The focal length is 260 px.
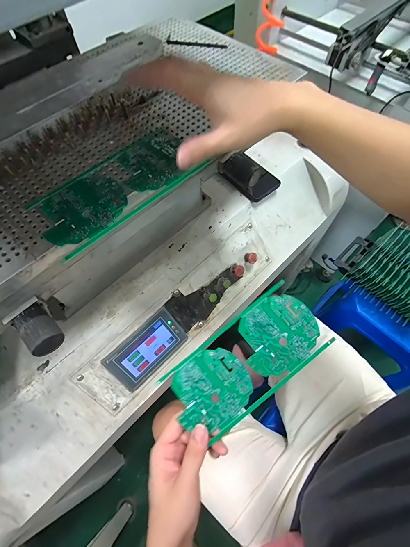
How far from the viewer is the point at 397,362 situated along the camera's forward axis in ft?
2.505

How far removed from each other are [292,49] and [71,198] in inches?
33.64

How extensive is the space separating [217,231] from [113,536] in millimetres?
829

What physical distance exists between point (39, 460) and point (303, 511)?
1.391 ft

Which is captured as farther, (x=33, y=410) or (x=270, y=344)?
(x=33, y=410)

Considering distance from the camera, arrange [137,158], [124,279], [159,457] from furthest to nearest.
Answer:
1. [124,279]
2. [137,158]
3. [159,457]

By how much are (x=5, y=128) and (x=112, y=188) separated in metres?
0.171

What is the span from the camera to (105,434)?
45.7 cm

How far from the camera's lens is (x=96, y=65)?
15.37 inches

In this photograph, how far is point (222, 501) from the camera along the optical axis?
544mm

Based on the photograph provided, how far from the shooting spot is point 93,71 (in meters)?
0.384

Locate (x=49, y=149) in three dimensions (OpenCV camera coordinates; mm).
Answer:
(-201, -160, 339)

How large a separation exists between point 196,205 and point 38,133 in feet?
0.856

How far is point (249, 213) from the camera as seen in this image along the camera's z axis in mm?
544

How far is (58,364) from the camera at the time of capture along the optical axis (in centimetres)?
40.7

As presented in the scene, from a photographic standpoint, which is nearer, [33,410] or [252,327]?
[252,327]

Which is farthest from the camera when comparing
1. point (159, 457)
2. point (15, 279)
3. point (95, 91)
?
point (95, 91)

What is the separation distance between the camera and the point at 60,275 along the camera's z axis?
30.4 cm

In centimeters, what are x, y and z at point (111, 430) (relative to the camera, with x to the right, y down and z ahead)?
(-16.4, 27.7, 46.1)

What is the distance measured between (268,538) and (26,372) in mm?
517

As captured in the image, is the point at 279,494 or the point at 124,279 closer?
the point at 124,279

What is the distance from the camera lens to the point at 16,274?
263 millimetres

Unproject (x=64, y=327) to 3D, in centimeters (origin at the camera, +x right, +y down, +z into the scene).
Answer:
(-23.5, 9.0, 43.8)
